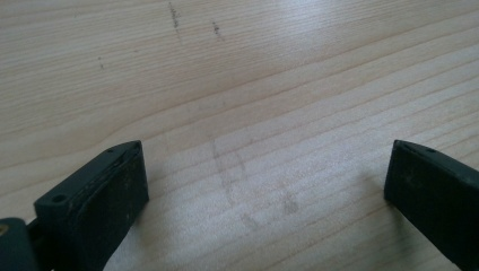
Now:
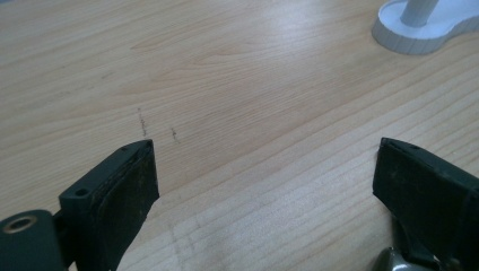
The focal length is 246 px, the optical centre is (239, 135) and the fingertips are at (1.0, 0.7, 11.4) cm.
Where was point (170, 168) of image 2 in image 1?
[210, 68]
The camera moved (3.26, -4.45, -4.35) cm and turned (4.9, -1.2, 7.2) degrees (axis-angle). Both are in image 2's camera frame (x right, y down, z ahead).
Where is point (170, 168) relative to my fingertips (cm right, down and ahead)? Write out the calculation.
Same point in image 1: (210, 68)
Lens distortion: small
With the camera's turn undone = (210, 68) rotated by (-4.9, 1.2, -7.2) degrees = (209, 94)
Shift in y = 94 − 168 = -74 px
Pixels from centre = 94 − 135 = -41 px
Depth = (focal length × move down − pixels from centre × move ahead) ÷ shift = (246 × (-4.45) − (-41) × (-4.35)) ÷ (-74) = (-1094.7 − 178.35) ÷ (-74) = -1273.05 ÷ (-74) = 17.2 cm
Right of the camera = (x − centre x) × depth ÷ focal length = (170 − 239) × 17.2 ÷ 246 = -4.8 cm
Down from the camera = (y − centre y) × depth ÷ focal length = (168 − 135) × 17.2 ÷ 246 = 2.3 cm
From the fingertips = (right, down, depth) − fingertips = (-4.8, 2.3, 17.2) − (1.0, 0.7, 11.4) = (-5.8, 1.6, 5.8) cm
Between the fingers? no
